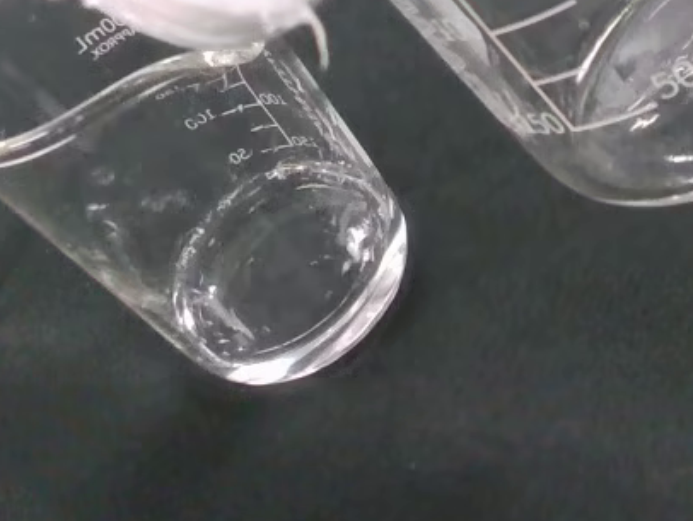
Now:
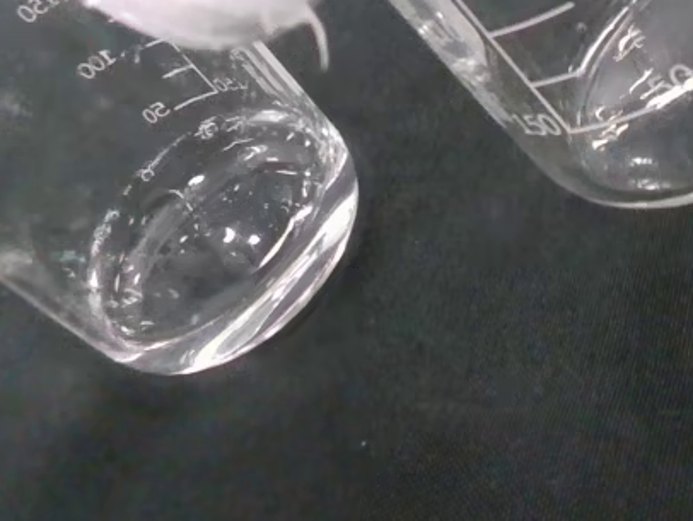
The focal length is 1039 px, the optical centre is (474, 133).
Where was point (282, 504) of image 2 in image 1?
[347, 508]
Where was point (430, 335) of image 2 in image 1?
[470, 381]
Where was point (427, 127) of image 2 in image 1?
[468, 189]
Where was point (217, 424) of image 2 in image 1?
[289, 433]
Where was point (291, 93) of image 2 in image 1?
[353, 151]
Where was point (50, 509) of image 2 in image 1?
[146, 488]
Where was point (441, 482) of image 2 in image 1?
[477, 507]
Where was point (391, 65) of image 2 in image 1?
[437, 124]
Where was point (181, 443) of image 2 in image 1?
[259, 445]
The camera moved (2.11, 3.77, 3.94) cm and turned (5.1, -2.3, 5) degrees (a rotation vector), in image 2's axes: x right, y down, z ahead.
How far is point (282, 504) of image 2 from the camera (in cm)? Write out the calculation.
In image 1: (347, 508)
Lens distortion: small
Without the rotation = (347, 508) rotated by (-5.1, 2.3, -5) degrees = (423, 623)
Shift in x = 423 - 282 = 141 px
Pixels from centre = 423 - 474 = -51 px
Depth = (focal length × move right - pixels from centre × move ahead) / shift = (1039 × 2.11 - (-51) × 3.94) / 141 = (2192.29 - (-200.94)) / 141 = 2393.23 / 141 = 17.0 cm
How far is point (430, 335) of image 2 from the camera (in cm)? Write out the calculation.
In image 1: (470, 381)
Lens distortion: small
Without the rotation = (470, 381) rotated by (-5.1, 2.3, -5) degrees = (538, 479)
Shift in y = 479 - 335 = 144 px
Pixels from centre = 479 - 133 = 346 px
Depth = (focal length × move down - pixels from centre × move ahead) / shift = (1039 × 3.77 - 346 × 3.94) / 144 = (3917.03 - 1363.24) / 144 = 2553.79 / 144 = 17.7 cm
